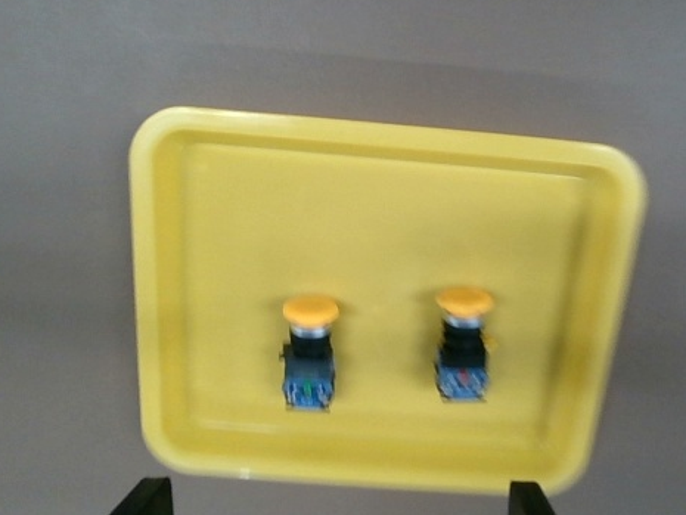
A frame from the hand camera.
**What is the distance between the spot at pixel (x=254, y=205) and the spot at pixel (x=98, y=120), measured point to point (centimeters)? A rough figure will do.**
~12cm

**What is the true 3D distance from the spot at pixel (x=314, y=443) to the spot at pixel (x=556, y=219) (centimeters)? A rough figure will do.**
Just about 25cm.

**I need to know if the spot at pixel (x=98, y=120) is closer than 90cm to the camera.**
yes

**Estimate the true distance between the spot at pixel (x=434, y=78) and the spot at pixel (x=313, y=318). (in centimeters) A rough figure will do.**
It comes to 18cm.

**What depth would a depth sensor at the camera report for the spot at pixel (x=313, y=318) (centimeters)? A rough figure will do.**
It's about 39cm away.

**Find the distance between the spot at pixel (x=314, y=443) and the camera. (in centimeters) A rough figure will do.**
About 44cm.

